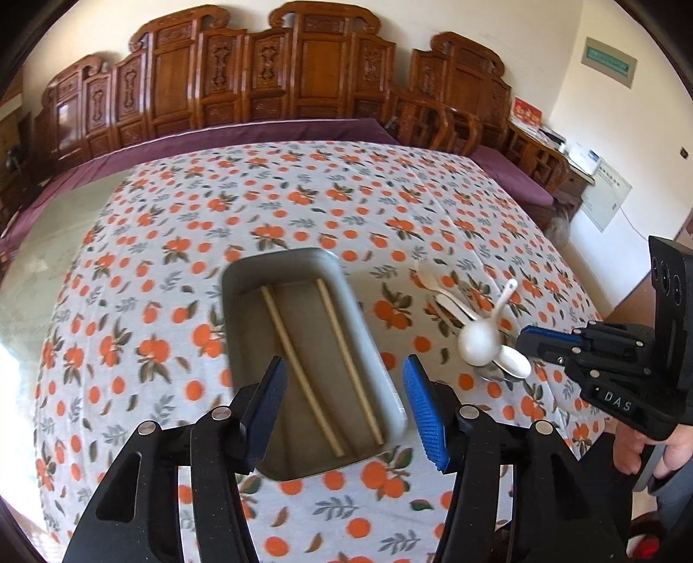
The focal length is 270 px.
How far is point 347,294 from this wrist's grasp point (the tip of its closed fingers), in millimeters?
138

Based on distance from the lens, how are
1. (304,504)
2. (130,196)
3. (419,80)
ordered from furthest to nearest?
(419,80) > (130,196) > (304,504)

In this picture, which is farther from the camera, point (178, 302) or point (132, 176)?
point (132, 176)

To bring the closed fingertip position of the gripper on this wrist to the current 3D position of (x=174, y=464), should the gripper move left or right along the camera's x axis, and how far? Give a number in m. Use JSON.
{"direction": "left", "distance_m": 0.055}

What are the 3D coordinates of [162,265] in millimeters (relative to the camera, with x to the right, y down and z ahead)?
(-255, -41, 304)

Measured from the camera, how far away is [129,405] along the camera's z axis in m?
0.192

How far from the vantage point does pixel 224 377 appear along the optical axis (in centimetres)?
23.6

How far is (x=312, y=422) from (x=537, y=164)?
5.308ft

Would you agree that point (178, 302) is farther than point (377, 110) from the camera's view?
No

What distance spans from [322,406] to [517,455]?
0.652 feet

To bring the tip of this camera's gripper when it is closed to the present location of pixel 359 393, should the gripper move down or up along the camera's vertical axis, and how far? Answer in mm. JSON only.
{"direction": "down", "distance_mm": 61}

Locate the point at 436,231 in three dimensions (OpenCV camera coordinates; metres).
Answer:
(0.154, -0.108, 0.427)

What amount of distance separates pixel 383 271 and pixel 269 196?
0.782ft

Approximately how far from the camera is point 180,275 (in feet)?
0.985

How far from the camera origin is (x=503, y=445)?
0.208 feet

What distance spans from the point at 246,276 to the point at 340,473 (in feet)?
0.722

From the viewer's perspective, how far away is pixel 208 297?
11.32 inches

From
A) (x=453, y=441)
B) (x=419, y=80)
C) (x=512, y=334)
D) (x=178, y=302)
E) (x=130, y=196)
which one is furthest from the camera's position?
(x=419, y=80)

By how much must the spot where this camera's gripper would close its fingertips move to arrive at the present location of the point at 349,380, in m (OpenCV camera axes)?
(0.004, 0.050, 0.124)

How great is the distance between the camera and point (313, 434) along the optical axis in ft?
0.715

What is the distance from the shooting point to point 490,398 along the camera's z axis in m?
0.258

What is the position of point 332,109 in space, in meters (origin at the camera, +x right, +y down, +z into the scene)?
(-0.064, -0.882, 1.050)

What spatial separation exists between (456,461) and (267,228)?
373 mm

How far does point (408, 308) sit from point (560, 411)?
27.0 centimetres

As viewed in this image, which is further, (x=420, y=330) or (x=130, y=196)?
(x=130, y=196)

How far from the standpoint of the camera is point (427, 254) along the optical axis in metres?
0.385

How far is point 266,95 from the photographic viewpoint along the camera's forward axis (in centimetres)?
93.0
